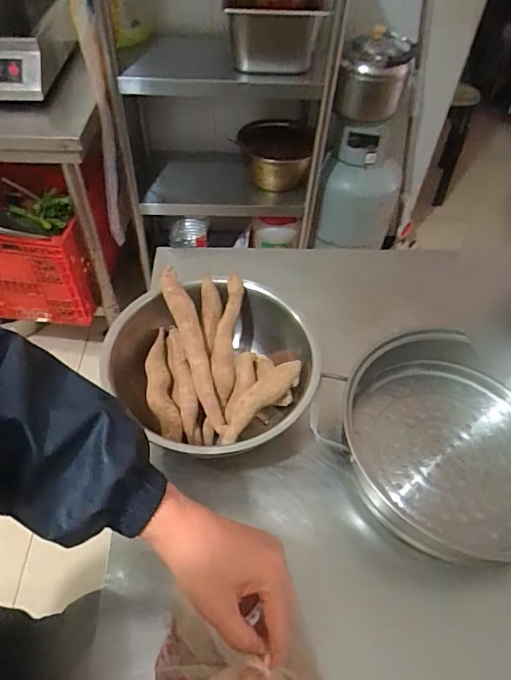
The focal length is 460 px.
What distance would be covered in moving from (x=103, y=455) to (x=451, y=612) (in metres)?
0.382

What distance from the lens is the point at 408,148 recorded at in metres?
1.374

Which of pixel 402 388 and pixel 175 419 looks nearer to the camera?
pixel 175 419

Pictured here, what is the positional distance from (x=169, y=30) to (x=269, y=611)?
5.035 ft

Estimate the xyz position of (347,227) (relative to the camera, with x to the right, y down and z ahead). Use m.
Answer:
(0.305, -0.372, 1.525)

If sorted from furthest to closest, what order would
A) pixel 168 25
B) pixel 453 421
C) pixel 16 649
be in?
pixel 168 25
pixel 16 649
pixel 453 421

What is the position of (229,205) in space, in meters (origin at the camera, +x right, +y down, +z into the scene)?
(-0.081, -0.424, 1.455)

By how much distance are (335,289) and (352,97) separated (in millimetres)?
826

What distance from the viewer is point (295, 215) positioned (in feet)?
4.736

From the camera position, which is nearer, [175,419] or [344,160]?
[175,419]

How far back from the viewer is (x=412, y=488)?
53.0 centimetres

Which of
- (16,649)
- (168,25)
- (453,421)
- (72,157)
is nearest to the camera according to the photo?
(453,421)

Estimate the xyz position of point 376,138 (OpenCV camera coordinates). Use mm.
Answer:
(353, -591, 1353)

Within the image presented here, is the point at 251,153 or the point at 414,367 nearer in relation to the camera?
the point at 414,367

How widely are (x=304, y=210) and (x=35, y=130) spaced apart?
0.752 m

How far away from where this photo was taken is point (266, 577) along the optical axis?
0.319 m

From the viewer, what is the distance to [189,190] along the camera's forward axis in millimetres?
1467

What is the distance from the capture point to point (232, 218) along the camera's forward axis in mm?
1499

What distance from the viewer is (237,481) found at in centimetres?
51.8

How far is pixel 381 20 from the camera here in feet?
3.751

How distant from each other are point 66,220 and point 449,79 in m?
1.125

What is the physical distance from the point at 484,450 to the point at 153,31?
146.1cm

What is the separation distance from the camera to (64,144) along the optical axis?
3.405 ft
